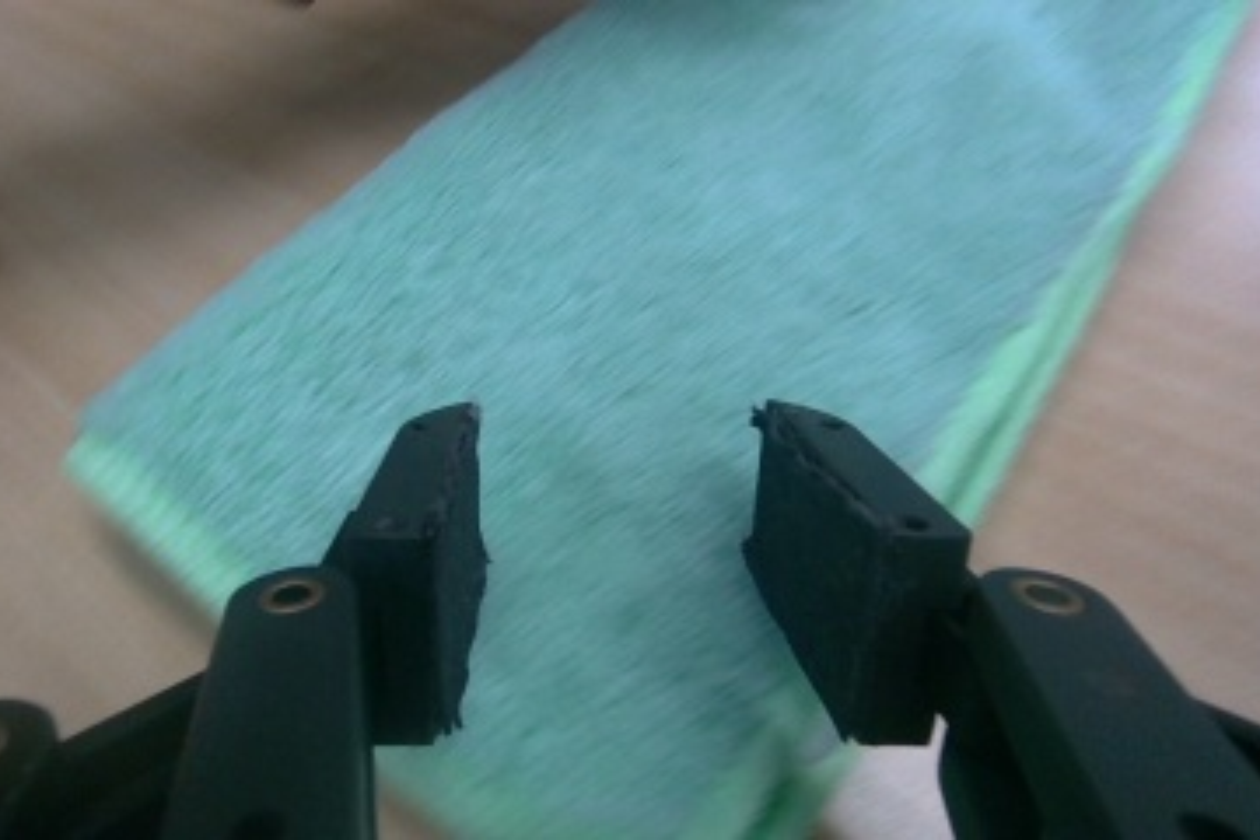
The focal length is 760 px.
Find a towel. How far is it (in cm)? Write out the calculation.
Position in the image: (691, 264)
Opposite edges: (384, 167), (992, 492)
Apparent size = √((992 − 384)² + (492 − 167)²) = 689 px
True size ≈ 13.7 cm
Distance from the camera = focal length × true size ÷ apparent size = 760 × 13.7 ÷ 689 = 15.1 cm
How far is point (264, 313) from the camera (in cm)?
14.7
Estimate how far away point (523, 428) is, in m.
0.133
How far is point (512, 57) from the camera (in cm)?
19.9
